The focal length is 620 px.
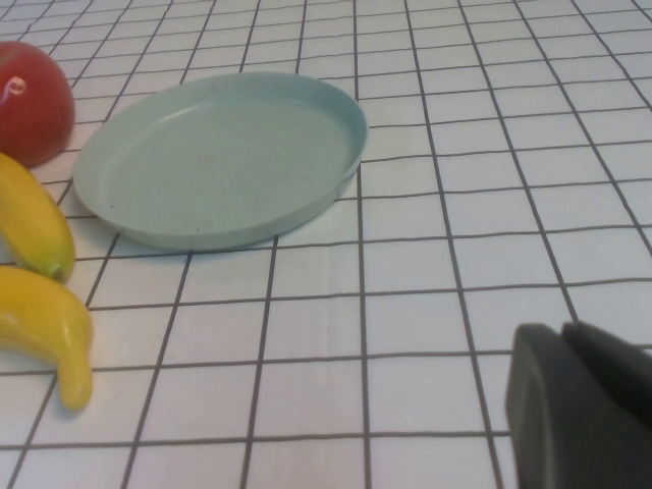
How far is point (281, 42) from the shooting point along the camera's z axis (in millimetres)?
529

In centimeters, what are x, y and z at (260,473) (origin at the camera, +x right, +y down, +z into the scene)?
(-2.4, 8.3, 23.8)

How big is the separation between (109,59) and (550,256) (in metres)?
0.415

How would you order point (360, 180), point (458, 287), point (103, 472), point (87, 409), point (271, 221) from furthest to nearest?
1. point (360, 180)
2. point (271, 221)
3. point (458, 287)
4. point (87, 409)
5. point (103, 472)

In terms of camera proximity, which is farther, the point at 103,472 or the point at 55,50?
the point at 55,50

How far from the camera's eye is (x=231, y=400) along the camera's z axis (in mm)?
265

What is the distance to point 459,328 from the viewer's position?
278mm

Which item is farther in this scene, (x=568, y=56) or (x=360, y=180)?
(x=568, y=56)

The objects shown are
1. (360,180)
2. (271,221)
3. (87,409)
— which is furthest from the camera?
(360,180)

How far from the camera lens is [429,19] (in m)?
0.526

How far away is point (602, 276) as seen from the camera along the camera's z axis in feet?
0.958

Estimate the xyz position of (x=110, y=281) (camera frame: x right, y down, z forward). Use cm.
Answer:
(-11.3, 1.3, 32.8)

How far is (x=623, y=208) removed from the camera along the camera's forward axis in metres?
0.325

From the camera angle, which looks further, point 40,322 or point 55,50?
point 55,50

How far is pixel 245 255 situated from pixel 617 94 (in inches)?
10.51

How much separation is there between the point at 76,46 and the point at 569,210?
0.461 meters

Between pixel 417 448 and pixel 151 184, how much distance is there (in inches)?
9.28

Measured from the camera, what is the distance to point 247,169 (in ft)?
1.262

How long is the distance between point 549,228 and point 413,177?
0.084 metres

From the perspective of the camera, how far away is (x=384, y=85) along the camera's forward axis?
450 millimetres

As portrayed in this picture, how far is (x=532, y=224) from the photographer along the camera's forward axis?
32.3 cm

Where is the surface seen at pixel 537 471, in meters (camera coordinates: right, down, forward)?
(0.035, 0.035, 0.103)

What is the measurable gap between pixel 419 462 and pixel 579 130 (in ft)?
0.801
